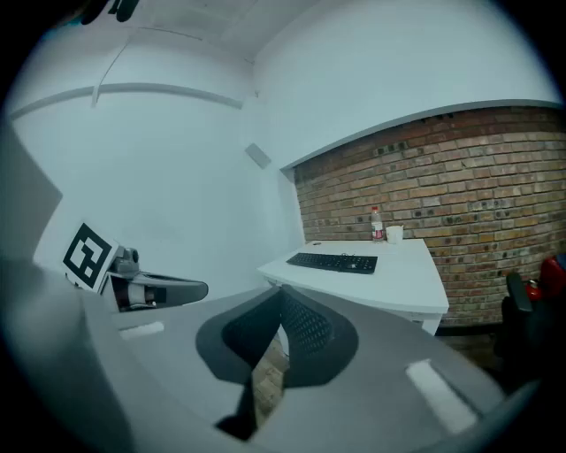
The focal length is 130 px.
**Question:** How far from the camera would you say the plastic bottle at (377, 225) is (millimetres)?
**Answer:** It's 697 mm away.

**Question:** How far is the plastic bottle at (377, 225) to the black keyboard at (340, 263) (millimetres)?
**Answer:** Around 377 mm.

